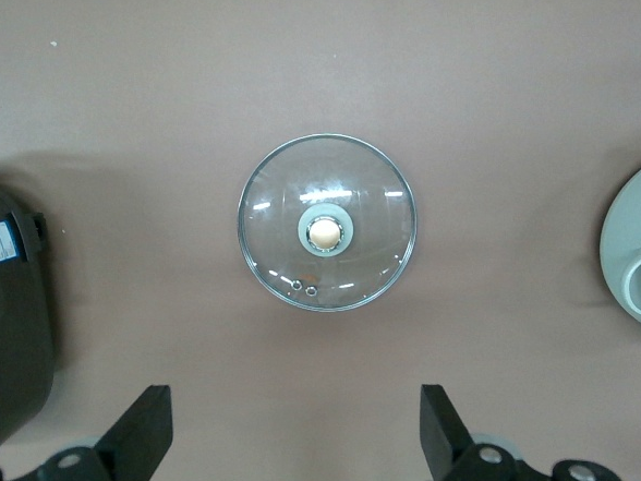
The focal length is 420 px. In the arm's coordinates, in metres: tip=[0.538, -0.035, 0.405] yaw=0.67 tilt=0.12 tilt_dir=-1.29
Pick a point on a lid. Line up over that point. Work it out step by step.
Lid: at (328, 219)
Spot straight below the gripper: (329, 226)
Offset right in the picture ~ 0.000 m
Offset up in the picture ~ 0.008 m
Picture right, in the arm's axes = (cos(yaw), sin(yaw)) = (cos(0.67), sin(0.67)) = (0.784, 0.621)
Picture up, in the arm's axes = (-sin(yaw), cos(yaw)) = (-0.621, 0.784)
Move = offset right * picture right + offset up * picture up = 0.000 * (0.784, 0.621) + 0.008 * (-0.621, 0.784) = (-0.005, 0.006) m
Target = tip + move = (0.538, -0.035) + (-0.005, 0.006) = (0.533, -0.029) m
Length of the move = sqrt((-0.005)**2 + 0.006**2) = 0.008 m
Lined up before moving (within 0.02 m)? 0.008 < 0.02, so yes
